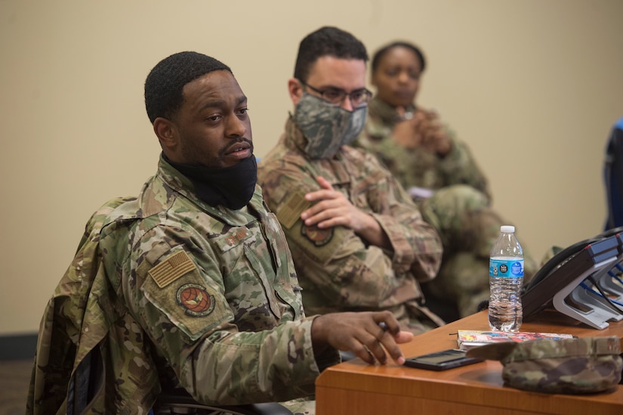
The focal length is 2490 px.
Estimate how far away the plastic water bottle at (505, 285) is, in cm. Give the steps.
Edges: (507, 225), (505, 331)
Physical size: about 18.0 cm
Apparent size = sqrt((507 - 505)^2 + (331 - 225)^2) = 106 px
Depth = focal length * physical size / apparent size = 2490 * 18.0 / 106 = 422.8 cm
